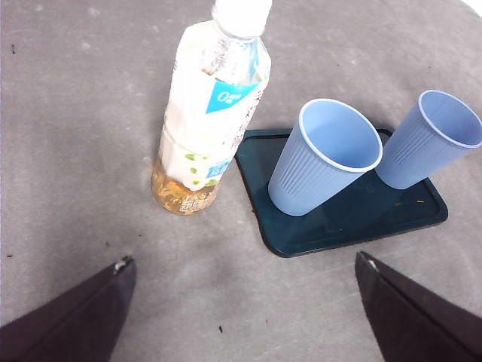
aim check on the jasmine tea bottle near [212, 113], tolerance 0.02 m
Nope
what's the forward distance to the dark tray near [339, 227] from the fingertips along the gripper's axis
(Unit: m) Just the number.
0.234
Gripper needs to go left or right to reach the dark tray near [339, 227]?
right
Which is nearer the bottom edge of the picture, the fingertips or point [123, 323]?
Point [123, 323]
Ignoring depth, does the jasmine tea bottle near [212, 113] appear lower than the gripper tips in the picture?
Nope
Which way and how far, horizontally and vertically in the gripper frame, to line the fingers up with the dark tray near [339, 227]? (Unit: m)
right 0.102, down 0.110
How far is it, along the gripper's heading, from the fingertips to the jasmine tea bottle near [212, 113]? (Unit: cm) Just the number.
11.8
